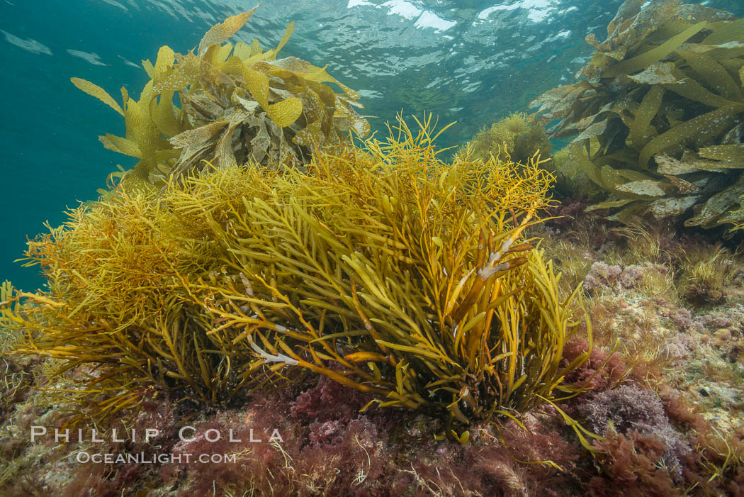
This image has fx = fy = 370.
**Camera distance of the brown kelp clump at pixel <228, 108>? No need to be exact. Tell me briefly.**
Measured from the camera, the brown kelp clump at pixel <228, 108> is 88 cm away.

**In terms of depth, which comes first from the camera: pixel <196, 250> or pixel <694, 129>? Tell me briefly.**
Of pixel <196, 250> and pixel <694, 129>, the shallower in depth is pixel <196, 250>.

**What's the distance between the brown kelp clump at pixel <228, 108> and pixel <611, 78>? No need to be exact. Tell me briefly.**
The brown kelp clump at pixel <228, 108> and pixel <611, 78> sit about 118 cm from each other.

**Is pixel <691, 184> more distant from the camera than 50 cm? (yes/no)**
Yes

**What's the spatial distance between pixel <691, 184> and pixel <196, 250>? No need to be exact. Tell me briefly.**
The real-world distance between pixel <691, 184> and pixel <196, 250> is approximately 116 cm.

